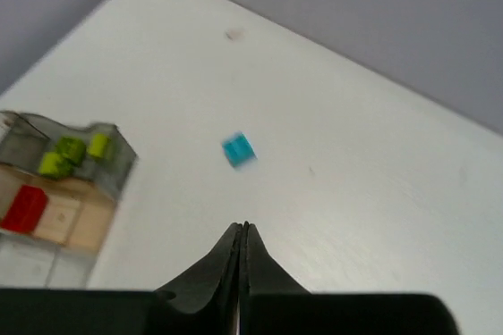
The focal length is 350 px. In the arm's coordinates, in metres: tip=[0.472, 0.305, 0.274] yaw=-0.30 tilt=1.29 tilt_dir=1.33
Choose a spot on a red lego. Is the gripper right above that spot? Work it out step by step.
Red lego: pixel (21, 218)
Going straight down, the gripper lands at: (294, 297)
Offset right in the picture ≈ -0.353 m
Offset up in the picture ≈ 0.100 m
Picture right, in the arm's axes = (cos(yaw), sin(yaw)) = (cos(-0.30), sin(-0.30)) = (0.955, -0.296)
Picture up, in the arm's axes = (-sin(yaw), cos(yaw)) = (0.296, 0.955)
Move = offset right · picture right + offset up · picture up = -0.353 · (0.955, -0.296) + 0.100 · (0.296, 0.955) = (-0.308, 0.200) m
Goal = tip + move = (0.472, 0.305) + (-0.308, 0.200) = (0.164, 0.505) m
Distance to move = √((-0.308)² + 0.200²) = 0.367 m
Lined up (within 0.02 m)? 0.367 ≥ 0.02, so no
